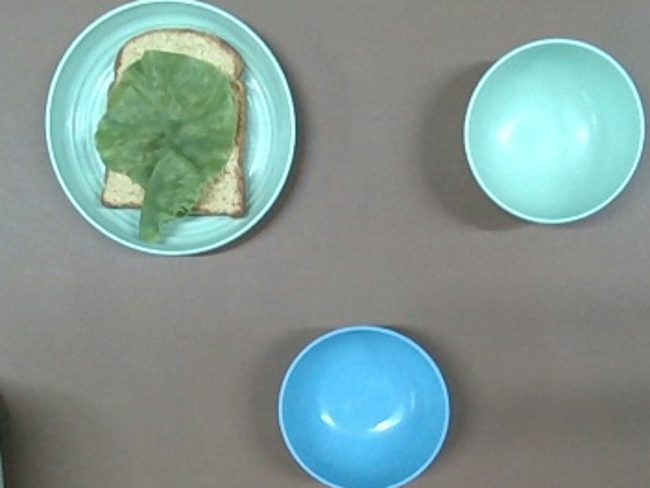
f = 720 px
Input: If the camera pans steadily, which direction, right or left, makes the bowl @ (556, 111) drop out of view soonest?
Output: left
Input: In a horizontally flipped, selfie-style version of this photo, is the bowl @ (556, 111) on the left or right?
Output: left
